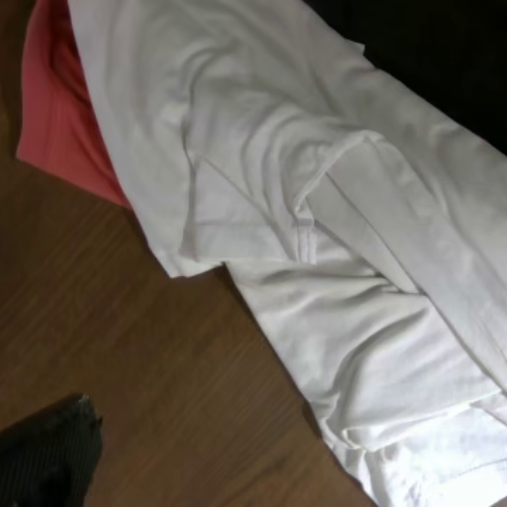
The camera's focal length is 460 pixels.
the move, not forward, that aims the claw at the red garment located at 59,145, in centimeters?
left: 16.1 centimeters / up: 1.3 centimeters

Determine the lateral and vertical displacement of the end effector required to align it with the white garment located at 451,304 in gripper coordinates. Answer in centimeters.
right: 8.4 centimeters / down: 7.4 centimeters

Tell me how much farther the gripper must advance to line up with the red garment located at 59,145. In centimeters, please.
21.6 centimeters

